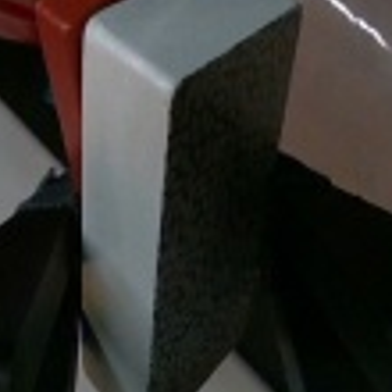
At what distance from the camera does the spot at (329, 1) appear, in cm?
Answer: Approximately 23.0 centimeters.
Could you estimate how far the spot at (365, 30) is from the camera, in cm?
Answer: Approximately 22.2 centimeters.
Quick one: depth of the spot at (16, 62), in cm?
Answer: Approximately 31.5 centimeters.
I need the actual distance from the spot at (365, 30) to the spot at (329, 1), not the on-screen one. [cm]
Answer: Approximately 1.7 centimeters.
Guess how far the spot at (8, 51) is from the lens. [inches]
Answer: Approximately 12.5 inches.
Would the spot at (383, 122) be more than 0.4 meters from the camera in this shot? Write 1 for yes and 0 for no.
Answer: 0
